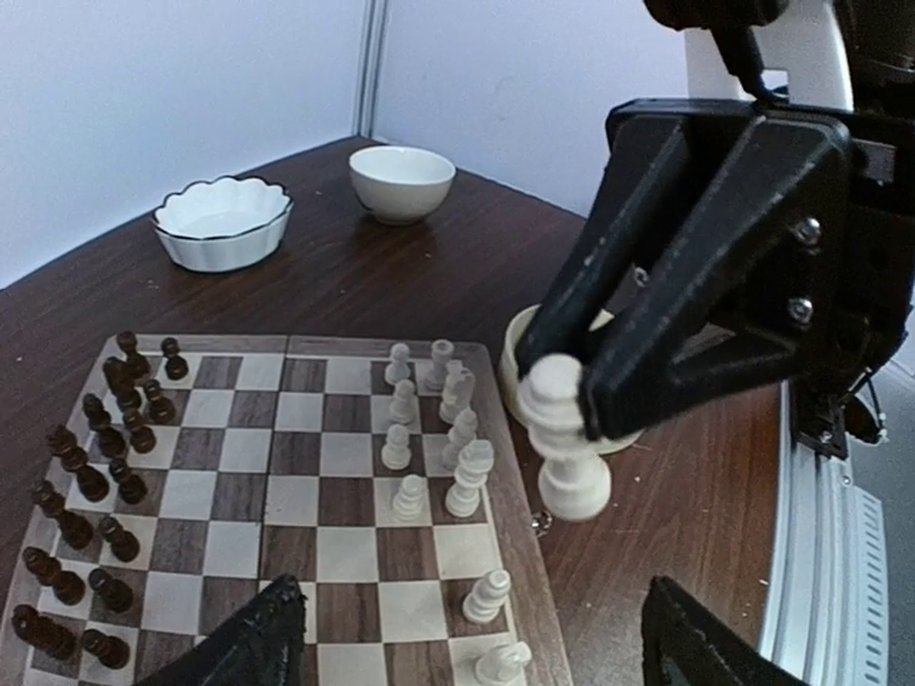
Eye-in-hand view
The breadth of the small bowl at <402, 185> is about 10.0 centimetres.
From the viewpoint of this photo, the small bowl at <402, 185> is 45.4 centimetres away.
